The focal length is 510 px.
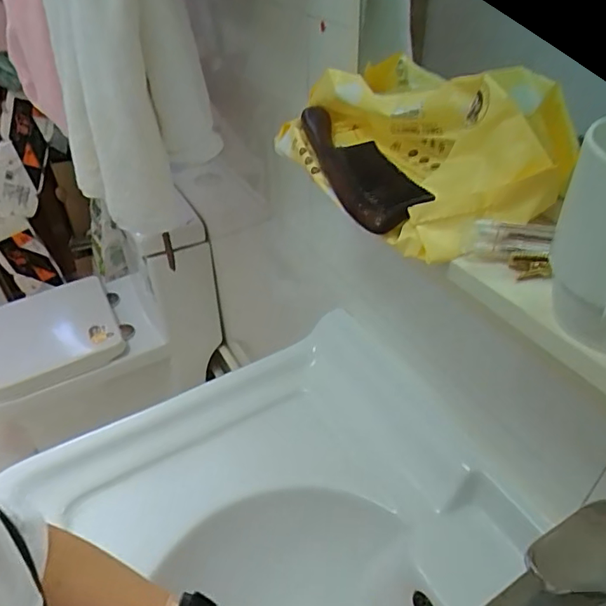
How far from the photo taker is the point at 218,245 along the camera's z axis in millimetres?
1168

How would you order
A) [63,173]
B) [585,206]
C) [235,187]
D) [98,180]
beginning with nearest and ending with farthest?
[585,206] → [98,180] → [235,187] → [63,173]

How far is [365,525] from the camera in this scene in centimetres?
52.1

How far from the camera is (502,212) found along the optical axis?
329mm

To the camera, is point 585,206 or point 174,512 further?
point 174,512

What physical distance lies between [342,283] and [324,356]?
0.325 feet

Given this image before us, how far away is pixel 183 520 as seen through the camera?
1.791 feet

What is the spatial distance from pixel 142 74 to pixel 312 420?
1.409 ft

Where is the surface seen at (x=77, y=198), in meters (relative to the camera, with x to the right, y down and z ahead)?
(-0.753, -0.349, 1.696)

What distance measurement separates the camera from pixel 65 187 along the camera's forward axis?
1.693 meters

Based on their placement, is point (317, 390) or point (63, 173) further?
point (63, 173)

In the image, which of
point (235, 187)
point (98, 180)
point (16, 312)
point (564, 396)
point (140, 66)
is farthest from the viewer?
point (16, 312)

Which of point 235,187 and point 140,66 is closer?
point 140,66

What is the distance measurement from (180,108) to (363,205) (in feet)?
1.215

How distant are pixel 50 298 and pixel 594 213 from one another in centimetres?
152.1

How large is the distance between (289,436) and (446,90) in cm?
40.9

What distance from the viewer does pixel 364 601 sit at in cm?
49.6

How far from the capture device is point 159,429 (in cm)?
59.8

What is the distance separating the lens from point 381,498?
53.3 cm

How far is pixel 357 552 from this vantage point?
1.689 feet

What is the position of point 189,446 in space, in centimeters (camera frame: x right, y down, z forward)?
(-13.2, 16.7, 59.0)

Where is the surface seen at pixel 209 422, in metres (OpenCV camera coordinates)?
(-0.112, 0.143, 0.607)

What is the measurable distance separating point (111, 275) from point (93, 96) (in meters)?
1.192
